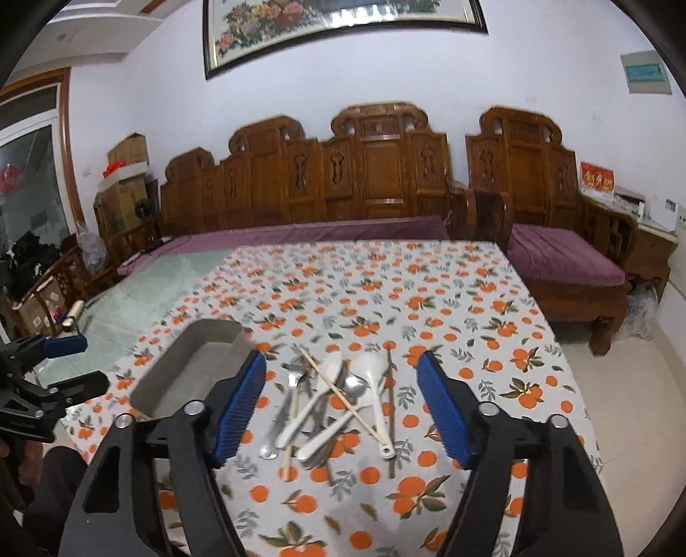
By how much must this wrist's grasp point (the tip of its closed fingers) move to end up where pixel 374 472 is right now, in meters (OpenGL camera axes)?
(0.032, -0.152, -0.093)

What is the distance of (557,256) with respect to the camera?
73.0cm

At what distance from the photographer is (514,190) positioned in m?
1.096

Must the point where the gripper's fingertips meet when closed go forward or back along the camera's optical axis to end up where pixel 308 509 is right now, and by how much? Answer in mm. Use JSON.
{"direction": "forward", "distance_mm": 62}

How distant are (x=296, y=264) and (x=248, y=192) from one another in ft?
3.538

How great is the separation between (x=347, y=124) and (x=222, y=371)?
138.7cm

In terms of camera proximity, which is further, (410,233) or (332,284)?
(410,233)

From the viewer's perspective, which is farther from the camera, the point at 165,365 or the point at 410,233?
the point at 410,233

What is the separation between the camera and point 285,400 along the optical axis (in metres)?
0.320

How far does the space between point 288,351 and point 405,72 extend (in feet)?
4.807

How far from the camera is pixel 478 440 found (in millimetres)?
64

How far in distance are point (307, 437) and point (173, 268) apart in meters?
0.845

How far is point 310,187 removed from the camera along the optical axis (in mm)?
1394

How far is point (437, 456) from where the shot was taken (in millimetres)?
226

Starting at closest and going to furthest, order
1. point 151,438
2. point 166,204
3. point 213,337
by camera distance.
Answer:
point 151,438 → point 213,337 → point 166,204

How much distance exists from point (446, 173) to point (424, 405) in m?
1.230

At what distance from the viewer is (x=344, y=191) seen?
1.349 m

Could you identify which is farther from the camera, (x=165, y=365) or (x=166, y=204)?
(x=166, y=204)

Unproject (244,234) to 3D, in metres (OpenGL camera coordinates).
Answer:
(-0.567, 0.321, -1.446)

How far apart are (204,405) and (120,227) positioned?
7.340 feet

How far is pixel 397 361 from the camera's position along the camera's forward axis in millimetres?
359

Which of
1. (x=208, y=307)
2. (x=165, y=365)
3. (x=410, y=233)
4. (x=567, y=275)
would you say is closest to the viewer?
(x=165, y=365)

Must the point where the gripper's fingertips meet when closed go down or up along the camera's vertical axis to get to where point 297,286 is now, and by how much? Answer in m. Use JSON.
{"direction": "up", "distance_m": 0.043}

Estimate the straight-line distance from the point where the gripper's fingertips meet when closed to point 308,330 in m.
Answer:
0.325

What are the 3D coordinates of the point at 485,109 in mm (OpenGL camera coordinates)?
(768, 956, -1003)

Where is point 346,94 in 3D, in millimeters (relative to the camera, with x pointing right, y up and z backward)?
(29, 1075, -1165)

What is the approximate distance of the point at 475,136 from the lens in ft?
3.522
